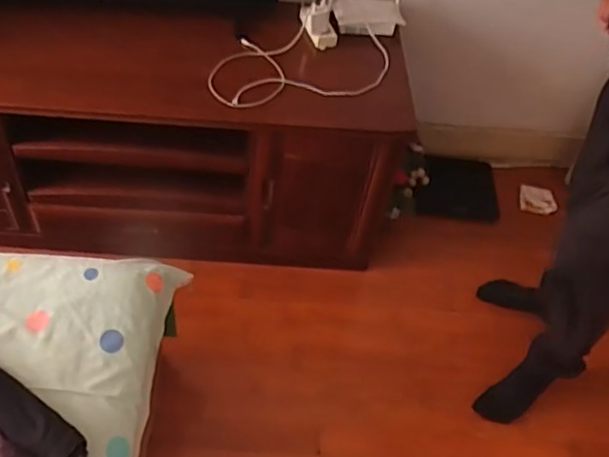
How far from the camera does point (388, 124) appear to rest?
55.76 inches

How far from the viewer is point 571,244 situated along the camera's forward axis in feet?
4.479

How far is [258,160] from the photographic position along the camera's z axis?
150.7 cm

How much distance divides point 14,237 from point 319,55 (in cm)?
102.4

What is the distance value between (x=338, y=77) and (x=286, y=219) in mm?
399

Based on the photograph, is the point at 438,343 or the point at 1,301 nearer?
the point at 1,301

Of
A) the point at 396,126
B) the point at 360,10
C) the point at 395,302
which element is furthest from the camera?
the point at 395,302

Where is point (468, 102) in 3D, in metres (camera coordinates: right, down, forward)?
(0.511, -0.397, 1.986)

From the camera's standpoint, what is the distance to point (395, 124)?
4.653 feet

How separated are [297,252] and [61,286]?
74.4cm

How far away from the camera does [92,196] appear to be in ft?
5.486

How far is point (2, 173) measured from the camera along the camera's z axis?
1507 mm

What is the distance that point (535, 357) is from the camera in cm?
157.1

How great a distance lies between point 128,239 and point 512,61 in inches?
49.83

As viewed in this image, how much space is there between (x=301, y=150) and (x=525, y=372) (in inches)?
31.00

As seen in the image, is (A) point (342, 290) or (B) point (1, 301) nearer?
(B) point (1, 301)

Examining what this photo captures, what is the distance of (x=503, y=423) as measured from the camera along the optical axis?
157.6cm

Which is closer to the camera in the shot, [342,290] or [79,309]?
[79,309]

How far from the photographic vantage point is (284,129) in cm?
144.1

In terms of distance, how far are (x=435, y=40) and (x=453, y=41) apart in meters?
0.055

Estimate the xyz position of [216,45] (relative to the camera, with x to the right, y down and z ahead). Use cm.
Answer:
(-22.6, -46.4, 152.5)

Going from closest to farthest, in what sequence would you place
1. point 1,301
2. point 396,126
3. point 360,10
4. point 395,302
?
1. point 1,301
2. point 396,126
3. point 360,10
4. point 395,302

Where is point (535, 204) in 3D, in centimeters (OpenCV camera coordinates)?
(74.3, -7.8, 206.8)
